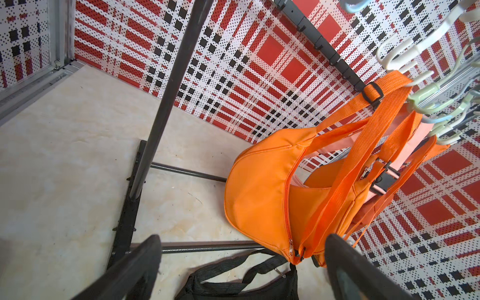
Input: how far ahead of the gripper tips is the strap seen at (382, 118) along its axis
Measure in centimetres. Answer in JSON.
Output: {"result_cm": 18.4}
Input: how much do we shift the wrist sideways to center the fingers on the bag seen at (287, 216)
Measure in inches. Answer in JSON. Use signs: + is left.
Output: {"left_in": -3.5}
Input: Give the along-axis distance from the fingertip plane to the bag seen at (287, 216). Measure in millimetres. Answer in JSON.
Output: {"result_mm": 180}
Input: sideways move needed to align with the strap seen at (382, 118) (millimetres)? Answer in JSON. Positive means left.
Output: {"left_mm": -211}
